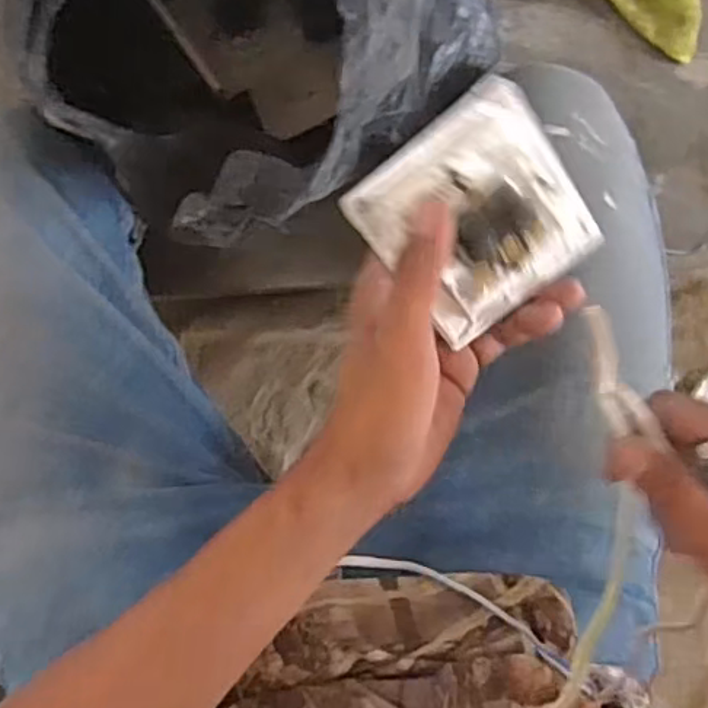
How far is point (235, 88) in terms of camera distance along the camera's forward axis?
2.092ft

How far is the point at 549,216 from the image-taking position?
34.4 cm

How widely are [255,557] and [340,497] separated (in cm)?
4.3

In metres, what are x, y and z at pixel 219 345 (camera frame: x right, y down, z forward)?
(-0.117, -0.008, 0.731)

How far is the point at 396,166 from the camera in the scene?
33.2 cm

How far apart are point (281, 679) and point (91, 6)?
456 millimetres

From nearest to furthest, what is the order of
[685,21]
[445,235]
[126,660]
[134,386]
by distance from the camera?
[445,235], [126,660], [134,386], [685,21]

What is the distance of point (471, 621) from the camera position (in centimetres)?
42.9

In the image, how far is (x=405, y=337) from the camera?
12.61 inches

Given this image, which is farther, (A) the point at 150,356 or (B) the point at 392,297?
(A) the point at 150,356

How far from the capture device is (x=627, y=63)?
647mm

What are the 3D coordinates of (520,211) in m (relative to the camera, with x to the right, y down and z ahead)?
(0.068, -0.058, 0.321)

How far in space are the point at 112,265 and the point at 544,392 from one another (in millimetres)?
277

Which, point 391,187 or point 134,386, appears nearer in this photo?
point 391,187

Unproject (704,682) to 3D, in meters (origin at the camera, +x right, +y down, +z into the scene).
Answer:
(0.332, 0.311, 0.744)

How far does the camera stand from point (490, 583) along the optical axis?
438 millimetres

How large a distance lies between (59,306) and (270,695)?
0.250 meters

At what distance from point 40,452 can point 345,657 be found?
0.654 ft

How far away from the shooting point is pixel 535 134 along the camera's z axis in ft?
1.108

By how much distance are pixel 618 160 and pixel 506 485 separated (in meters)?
0.229

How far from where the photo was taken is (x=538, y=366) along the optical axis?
17.90 inches

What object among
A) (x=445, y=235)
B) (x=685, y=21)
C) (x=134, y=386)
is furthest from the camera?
(x=685, y=21)
